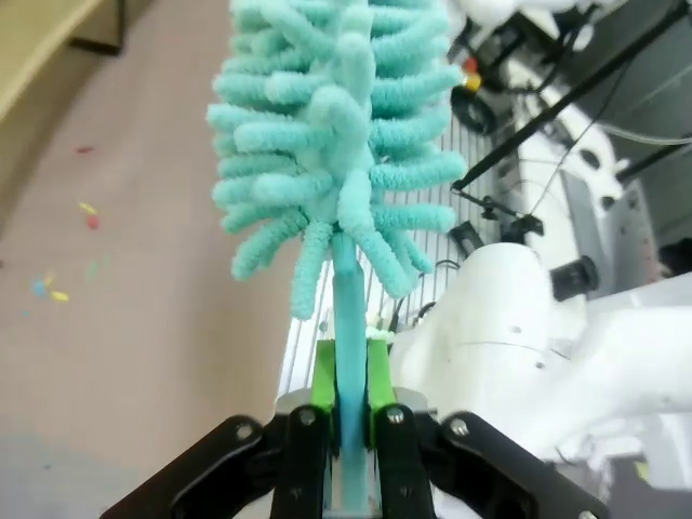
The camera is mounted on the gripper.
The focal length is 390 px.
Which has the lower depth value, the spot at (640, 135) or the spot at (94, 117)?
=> the spot at (94, 117)
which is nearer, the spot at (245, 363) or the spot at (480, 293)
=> the spot at (480, 293)
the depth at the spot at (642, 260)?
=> around 80.6 centimetres
